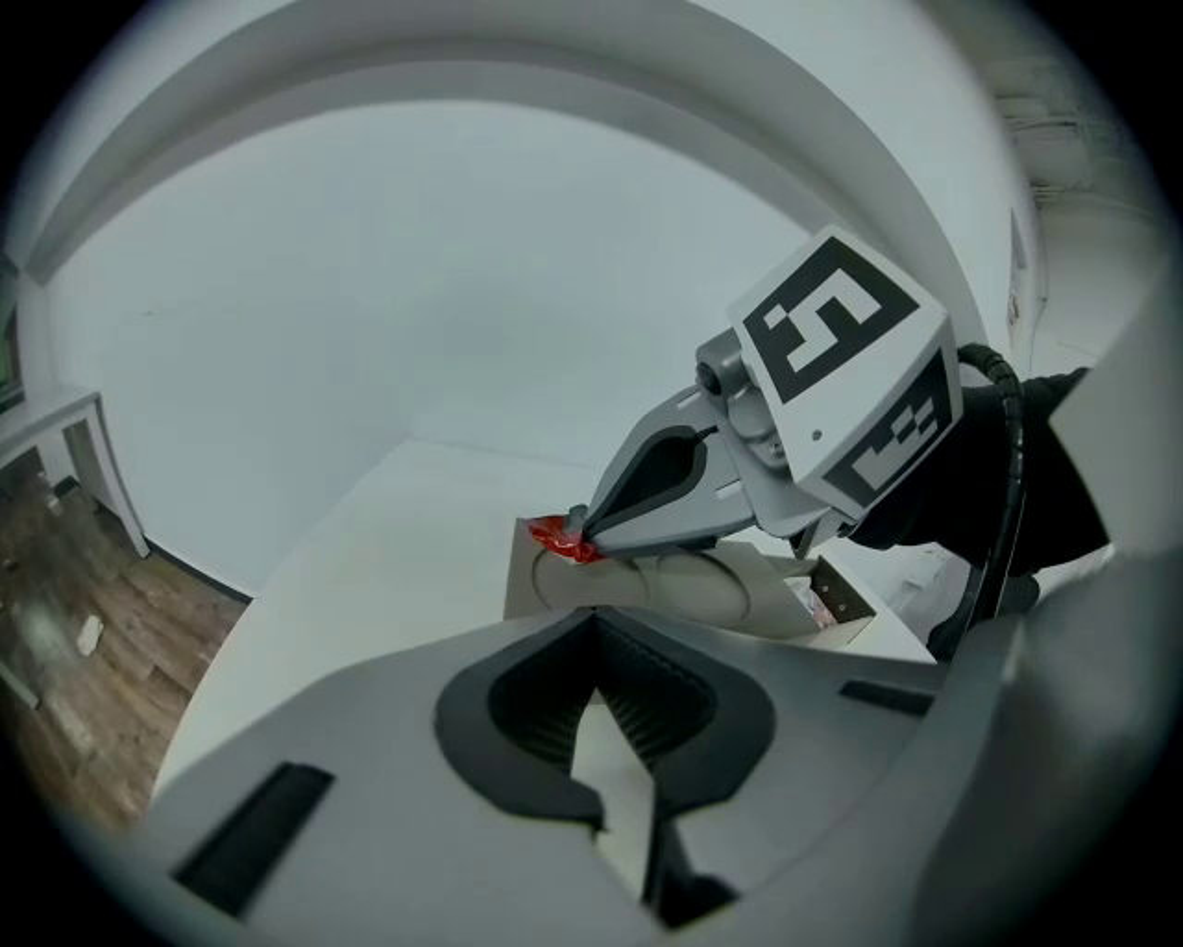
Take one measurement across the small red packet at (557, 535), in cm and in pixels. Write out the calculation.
Actual size ≈ 3.9 cm
Edge pixels: (540, 518), (586, 563)
Size in the image = sqrt((586 - 540)^2 + (563 - 518)^2) = 64 px
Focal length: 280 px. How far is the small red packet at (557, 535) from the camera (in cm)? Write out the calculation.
Distance from the camera = focal length * actual size / size in the image = 280 * 3.9 / 64 = 17.1 cm
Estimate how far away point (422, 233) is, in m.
0.29
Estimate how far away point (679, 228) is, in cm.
33.6
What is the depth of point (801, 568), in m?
0.30
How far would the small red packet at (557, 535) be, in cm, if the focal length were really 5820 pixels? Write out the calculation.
Distance from the camera = focal length * actual size / size in the image = 5820 * 3.9 / 64 = 354.7 cm
